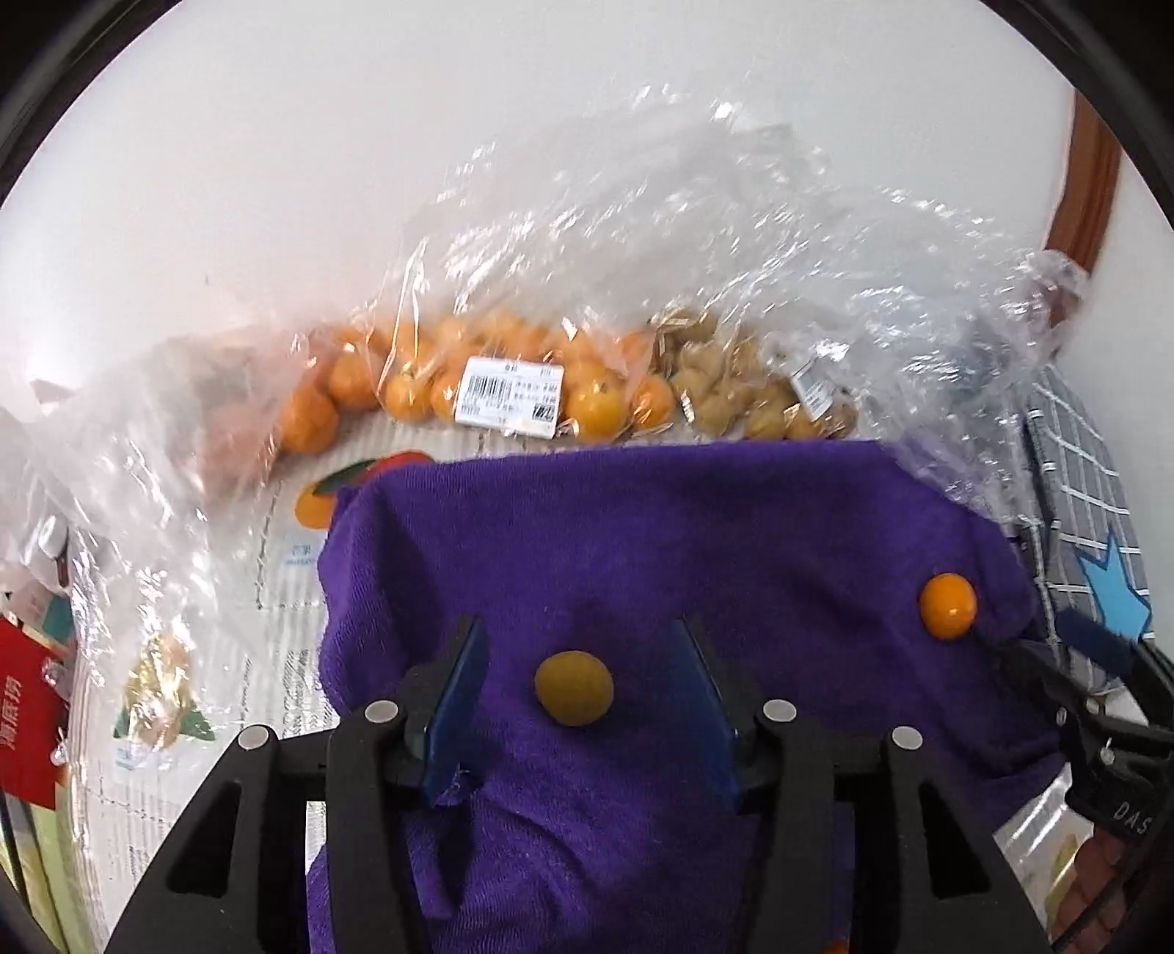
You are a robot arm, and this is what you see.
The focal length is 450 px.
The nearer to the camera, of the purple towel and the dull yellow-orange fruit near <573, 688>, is the dull yellow-orange fruit.
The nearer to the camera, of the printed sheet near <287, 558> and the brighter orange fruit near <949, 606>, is the brighter orange fruit.
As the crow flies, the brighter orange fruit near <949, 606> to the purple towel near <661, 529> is six inches.
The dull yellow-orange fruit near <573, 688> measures one inch across.
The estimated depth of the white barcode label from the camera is nine inches.
